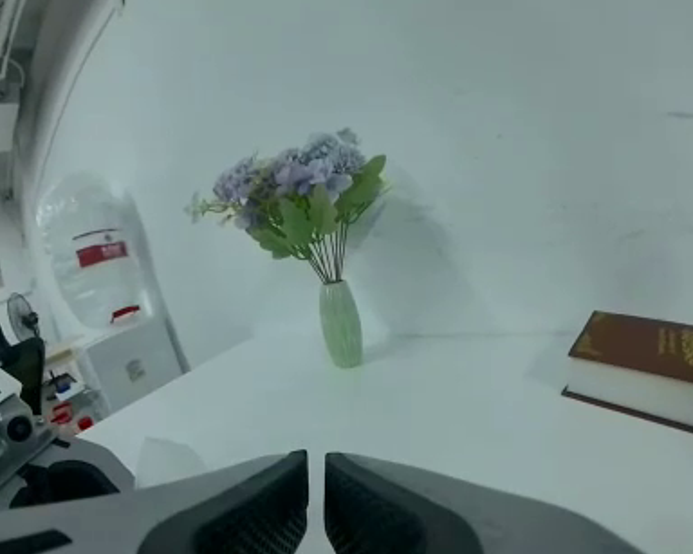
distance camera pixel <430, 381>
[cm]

32.3

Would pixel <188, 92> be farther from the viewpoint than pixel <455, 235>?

yep

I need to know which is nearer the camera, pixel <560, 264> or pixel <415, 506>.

pixel <415, 506>

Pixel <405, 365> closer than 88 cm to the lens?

yep

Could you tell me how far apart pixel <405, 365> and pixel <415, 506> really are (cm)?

33.3

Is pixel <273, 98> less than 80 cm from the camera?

yep

